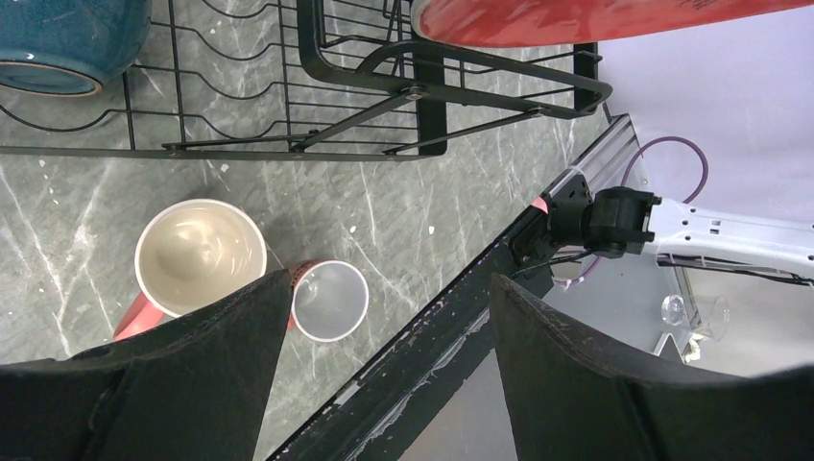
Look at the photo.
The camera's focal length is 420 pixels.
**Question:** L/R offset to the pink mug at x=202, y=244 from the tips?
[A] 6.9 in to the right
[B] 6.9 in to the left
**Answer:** [B]

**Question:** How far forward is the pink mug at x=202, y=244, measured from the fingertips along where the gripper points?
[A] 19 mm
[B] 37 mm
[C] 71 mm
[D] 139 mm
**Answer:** [D]

